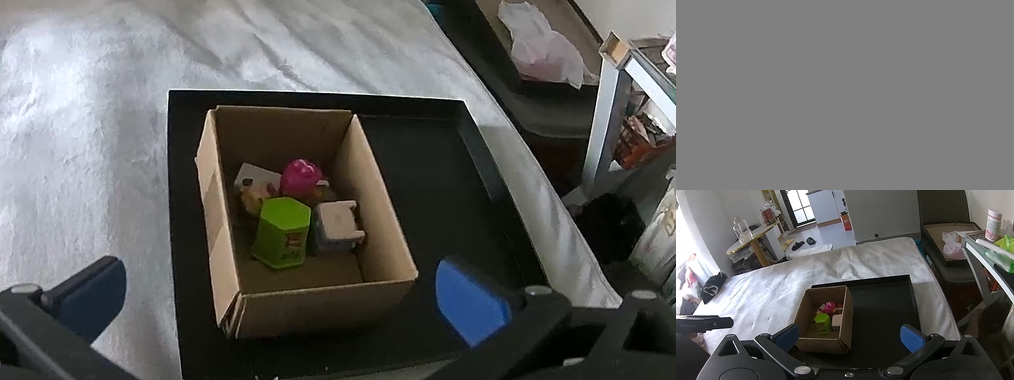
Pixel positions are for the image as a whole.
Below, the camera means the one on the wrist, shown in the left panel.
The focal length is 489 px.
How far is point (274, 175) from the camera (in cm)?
50.7
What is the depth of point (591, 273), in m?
0.52
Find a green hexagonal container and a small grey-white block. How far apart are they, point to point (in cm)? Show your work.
Green hexagonal container: pixel (282, 232), depth ≈ 43.1 cm
Small grey-white block: pixel (336, 226), depth ≈ 45.9 cm
Difference in the image plane ≈ 5.1 cm
Depth difference = 45.9 − 43.1 = 2.8 cm
Straight-line distance = √(difference in the image plane² + depth difference²) = √(5.1² + 2.8²) = 5.8 cm
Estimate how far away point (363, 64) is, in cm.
75.6
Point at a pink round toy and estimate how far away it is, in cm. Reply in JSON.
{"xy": [299, 175], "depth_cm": 46.7}
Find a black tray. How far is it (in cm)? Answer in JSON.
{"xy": [446, 167], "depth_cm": 61.7}
